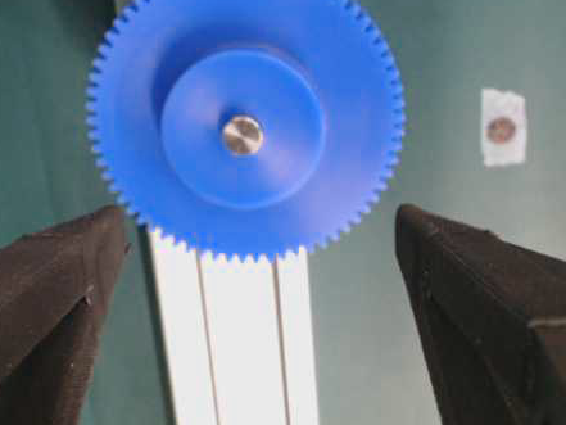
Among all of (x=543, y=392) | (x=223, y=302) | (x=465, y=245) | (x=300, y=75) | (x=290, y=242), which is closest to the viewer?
(x=543, y=392)

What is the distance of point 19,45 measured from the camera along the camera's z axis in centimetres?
32.1

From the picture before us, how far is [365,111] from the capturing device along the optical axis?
256 mm

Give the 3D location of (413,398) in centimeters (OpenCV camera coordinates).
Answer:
(6.1, 8.7, 38.4)

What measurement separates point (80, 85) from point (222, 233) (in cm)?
9.9

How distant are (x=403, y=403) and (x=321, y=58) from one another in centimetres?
19.7

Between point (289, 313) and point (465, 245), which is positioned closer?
point (465, 245)

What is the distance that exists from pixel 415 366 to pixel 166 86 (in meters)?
0.191

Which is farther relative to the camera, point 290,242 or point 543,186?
point 543,186

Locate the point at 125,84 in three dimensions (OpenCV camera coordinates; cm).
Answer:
(-5.0, -4.1, 25.7)

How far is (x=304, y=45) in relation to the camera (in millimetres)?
250

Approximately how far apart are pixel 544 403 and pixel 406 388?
0.292 m

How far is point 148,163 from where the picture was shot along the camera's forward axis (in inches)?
10.49

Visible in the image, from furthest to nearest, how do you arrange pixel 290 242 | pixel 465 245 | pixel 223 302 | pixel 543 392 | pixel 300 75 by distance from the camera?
pixel 223 302 → pixel 290 242 → pixel 300 75 → pixel 465 245 → pixel 543 392

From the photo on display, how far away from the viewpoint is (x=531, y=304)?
0.346ft

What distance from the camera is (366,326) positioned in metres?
0.369

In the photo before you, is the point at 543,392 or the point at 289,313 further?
the point at 289,313

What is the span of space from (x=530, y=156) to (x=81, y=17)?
190 mm

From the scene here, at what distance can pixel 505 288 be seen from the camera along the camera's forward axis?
0.112 metres

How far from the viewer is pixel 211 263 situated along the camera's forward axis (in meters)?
0.328

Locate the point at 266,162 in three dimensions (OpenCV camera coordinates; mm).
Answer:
(-5, -16, 255)

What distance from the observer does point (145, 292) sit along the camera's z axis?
0.362 meters

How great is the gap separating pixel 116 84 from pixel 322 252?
13.3 centimetres
